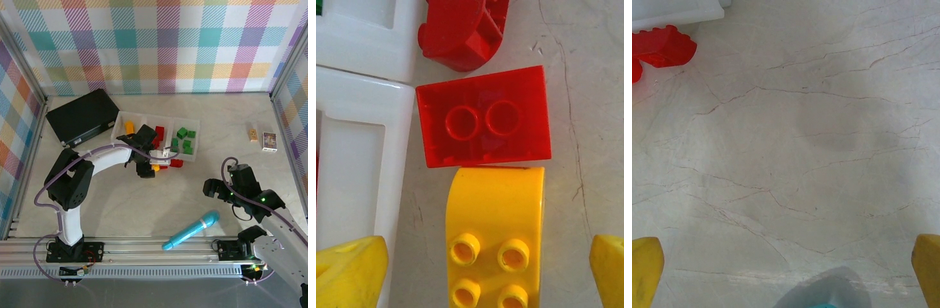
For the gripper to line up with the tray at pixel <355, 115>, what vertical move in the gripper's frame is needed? 4.8 cm up
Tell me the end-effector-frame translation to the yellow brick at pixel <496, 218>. 0.3 cm right / 1.9 cm up / 0.5 cm back
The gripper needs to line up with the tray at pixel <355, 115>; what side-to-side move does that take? 4.4 cm left
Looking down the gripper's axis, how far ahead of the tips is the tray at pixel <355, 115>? around 1.3 cm
